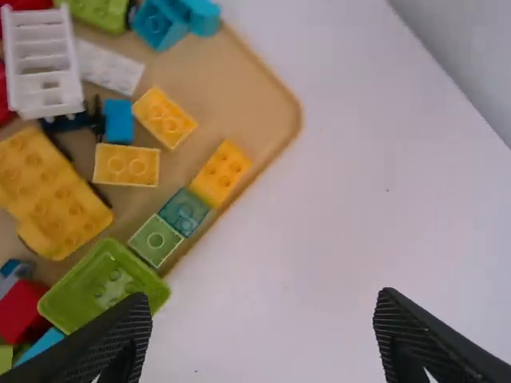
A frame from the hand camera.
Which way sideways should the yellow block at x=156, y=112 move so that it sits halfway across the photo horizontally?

right

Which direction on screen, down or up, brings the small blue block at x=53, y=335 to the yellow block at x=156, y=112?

up

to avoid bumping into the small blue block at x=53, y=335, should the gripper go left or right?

right

